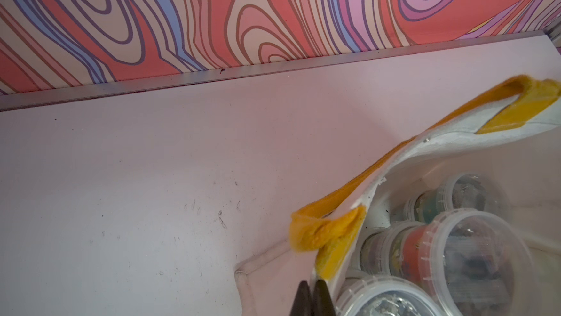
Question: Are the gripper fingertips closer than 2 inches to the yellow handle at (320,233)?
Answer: Yep.

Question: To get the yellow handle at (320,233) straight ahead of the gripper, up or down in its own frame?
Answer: Up.

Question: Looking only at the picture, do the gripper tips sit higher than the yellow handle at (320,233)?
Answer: Nope.

